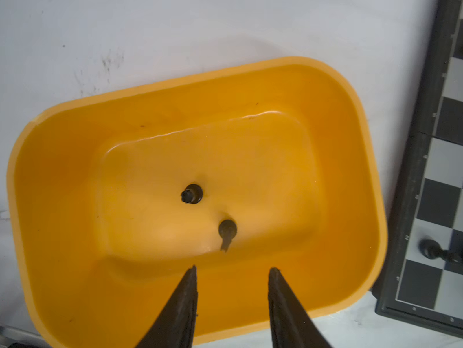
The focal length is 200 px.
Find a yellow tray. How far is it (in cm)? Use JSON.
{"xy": [349, 187], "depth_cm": 15.2}
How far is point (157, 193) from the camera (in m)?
0.192
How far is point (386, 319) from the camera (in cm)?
19.5
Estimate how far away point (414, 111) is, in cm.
18.9
